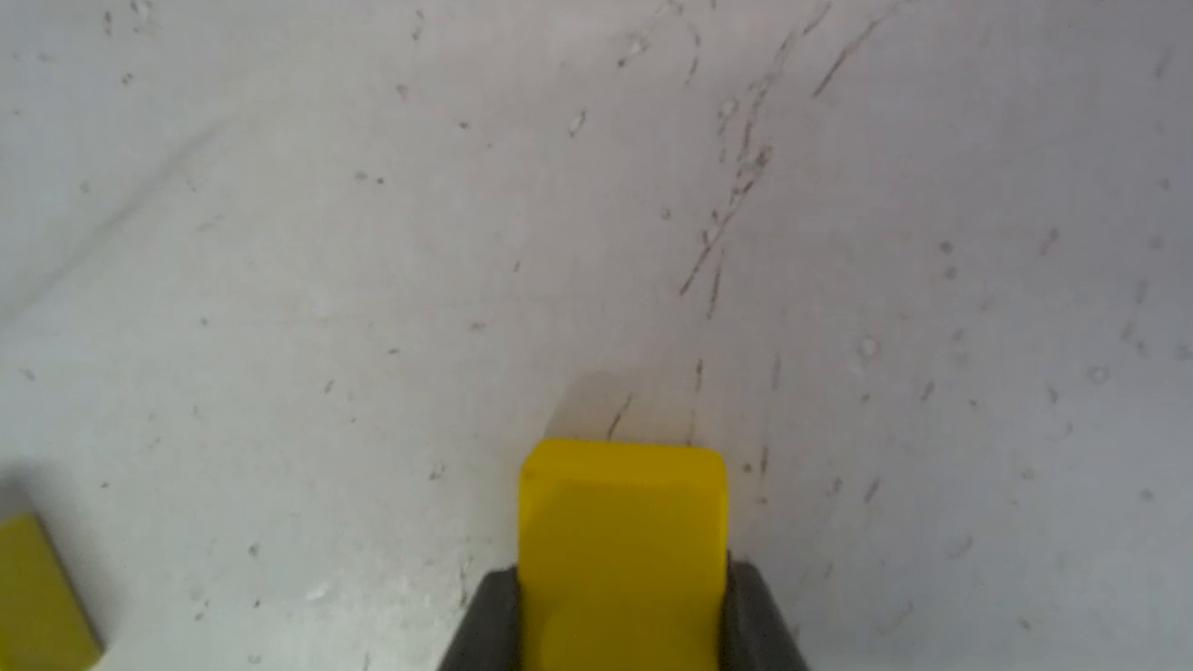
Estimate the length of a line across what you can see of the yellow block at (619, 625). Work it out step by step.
Actual size ≈ 2.7 cm
Endpoints: (522, 625), (718, 627)
Apparent size = √((718 - 522)² + (627 - 625)²) = 196 px
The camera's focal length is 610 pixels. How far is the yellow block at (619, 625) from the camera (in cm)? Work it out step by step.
Distance = focal length · actual size / apparent size = 610 · 2.7 / 196 = 8.4 cm
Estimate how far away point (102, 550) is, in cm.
10.8
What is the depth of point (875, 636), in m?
0.099
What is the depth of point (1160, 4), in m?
0.092
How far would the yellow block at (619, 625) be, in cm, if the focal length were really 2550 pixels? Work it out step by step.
Distance = focal length · actual size / apparent size = 2550 · 2.7 / 196 = 35.1 cm
